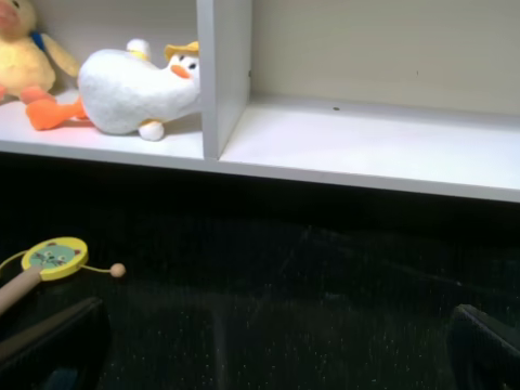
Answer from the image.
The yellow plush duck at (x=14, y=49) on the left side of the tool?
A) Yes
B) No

A

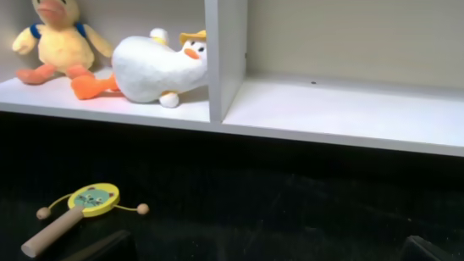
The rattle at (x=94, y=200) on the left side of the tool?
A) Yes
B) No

A

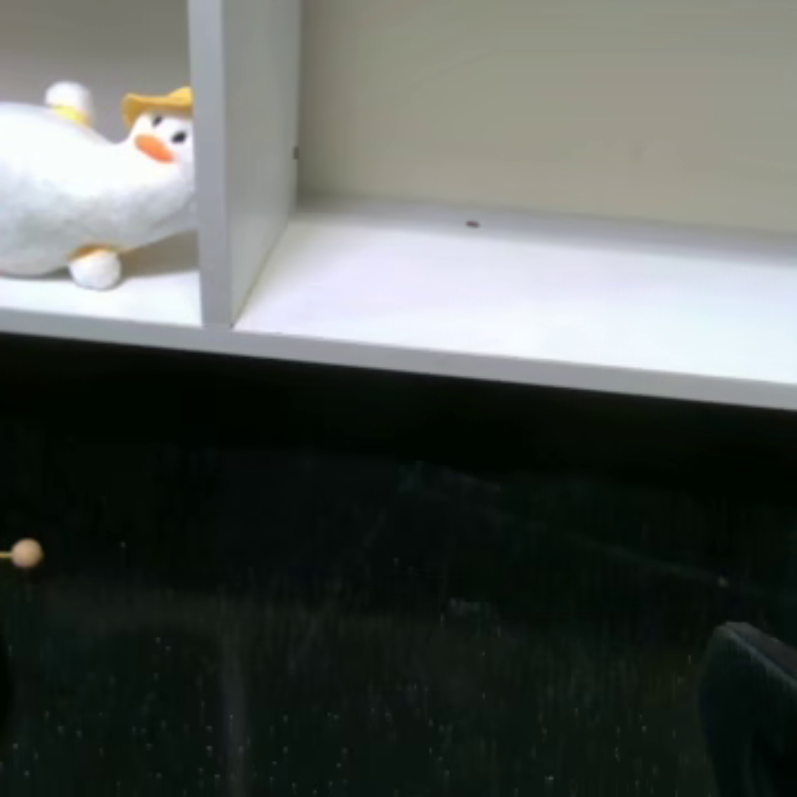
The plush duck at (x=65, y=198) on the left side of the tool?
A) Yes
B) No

A

